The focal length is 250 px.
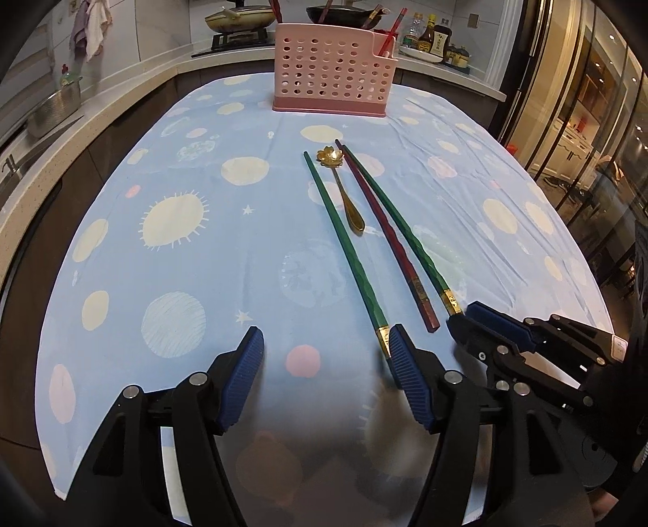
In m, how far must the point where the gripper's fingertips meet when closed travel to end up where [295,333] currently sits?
0.022

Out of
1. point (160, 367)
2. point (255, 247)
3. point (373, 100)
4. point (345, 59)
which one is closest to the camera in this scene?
point (160, 367)

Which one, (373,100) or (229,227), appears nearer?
(229,227)

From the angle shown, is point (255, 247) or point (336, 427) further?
point (255, 247)

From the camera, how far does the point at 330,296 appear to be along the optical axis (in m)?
0.159

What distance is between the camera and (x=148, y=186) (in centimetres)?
20.9

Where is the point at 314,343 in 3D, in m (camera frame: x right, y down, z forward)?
(-0.006, 0.047, 0.140)

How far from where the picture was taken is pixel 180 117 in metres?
0.317

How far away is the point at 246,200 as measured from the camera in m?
0.204

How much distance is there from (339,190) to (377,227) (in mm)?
53

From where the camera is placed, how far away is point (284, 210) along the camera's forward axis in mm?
200

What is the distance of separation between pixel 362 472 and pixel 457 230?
208 mm

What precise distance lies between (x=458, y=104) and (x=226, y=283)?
43.92 inches

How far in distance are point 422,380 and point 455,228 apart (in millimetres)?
175

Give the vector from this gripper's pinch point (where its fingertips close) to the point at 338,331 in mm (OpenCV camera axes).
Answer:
(9, 6, 15)

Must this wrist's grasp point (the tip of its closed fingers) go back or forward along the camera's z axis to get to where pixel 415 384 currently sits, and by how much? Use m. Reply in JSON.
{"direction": "back", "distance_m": 0.048}

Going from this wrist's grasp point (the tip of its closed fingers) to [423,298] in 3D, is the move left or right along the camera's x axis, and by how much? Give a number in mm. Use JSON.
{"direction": "right", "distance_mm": 67}

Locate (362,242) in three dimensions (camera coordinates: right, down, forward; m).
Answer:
(0.029, -0.015, 0.188)

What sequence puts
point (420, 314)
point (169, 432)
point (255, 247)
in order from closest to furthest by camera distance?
point (169, 432) → point (420, 314) → point (255, 247)

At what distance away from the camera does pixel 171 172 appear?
223 mm

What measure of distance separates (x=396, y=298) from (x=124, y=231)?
238mm

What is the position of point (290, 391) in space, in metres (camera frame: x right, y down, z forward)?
(-0.019, 0.070, 0.123)

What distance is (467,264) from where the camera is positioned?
0.186 metres

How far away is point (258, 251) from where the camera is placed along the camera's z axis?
0.572ft

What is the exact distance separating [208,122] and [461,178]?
0.360m

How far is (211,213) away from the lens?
0.192 meters
